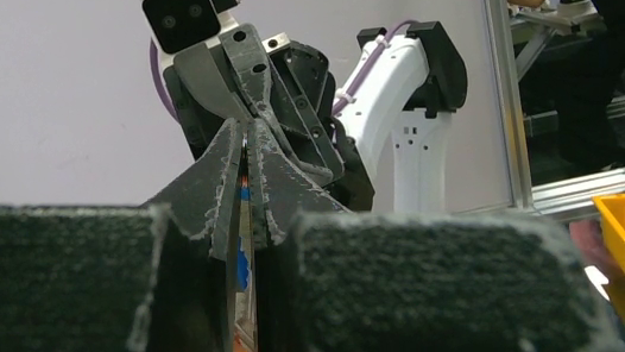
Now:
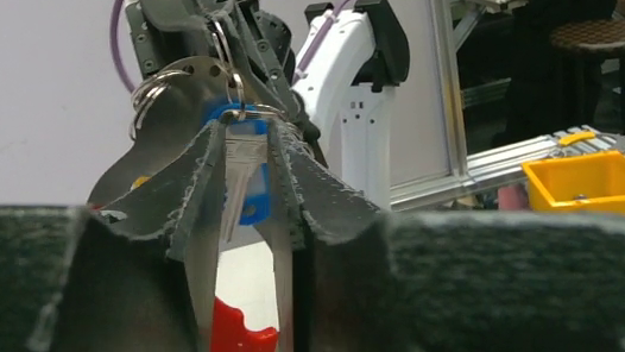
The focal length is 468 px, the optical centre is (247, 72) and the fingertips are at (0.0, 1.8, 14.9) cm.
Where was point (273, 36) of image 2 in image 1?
[309, 70]
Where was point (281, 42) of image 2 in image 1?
[317, 71]
